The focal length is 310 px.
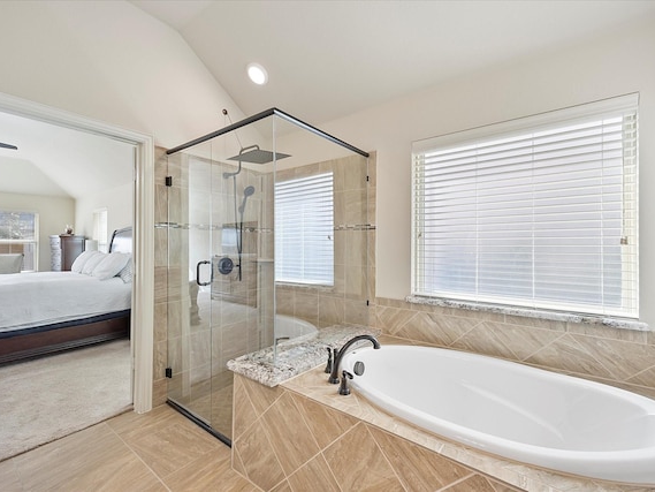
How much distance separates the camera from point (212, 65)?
2.56m

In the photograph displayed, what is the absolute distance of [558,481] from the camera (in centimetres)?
91

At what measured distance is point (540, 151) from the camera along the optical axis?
1802mm

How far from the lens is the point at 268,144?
193cm

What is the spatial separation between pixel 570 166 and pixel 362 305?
1598 mm

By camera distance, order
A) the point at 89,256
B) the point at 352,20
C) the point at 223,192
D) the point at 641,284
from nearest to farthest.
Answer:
the point at 641,284 → the point at 352,20 → the point at 223,192 → the point at 89,256

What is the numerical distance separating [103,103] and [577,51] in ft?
9.23

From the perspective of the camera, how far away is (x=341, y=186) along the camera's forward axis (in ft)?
8.16

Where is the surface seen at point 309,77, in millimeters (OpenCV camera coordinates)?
(-142, -1290, 2386)

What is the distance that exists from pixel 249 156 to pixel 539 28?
5.93 feet

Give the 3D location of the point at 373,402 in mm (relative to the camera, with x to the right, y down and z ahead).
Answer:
(194, 659, 1310)

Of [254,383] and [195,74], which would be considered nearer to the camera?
[254,383]

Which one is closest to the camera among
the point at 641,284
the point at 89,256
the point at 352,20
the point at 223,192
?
the point at 641,284

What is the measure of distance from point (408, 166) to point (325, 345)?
1392 mm

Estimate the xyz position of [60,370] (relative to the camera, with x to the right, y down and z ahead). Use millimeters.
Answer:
(-2595, 1208, 3005)

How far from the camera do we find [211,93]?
265 cm

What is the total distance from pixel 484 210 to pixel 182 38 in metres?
2.60

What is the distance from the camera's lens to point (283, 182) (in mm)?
2283

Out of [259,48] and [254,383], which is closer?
[254,383]

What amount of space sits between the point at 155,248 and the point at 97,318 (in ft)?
7.92

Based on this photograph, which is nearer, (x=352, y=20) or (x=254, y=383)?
(x=254, y=383)

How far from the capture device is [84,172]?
5.22 metres

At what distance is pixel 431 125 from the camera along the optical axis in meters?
2.16
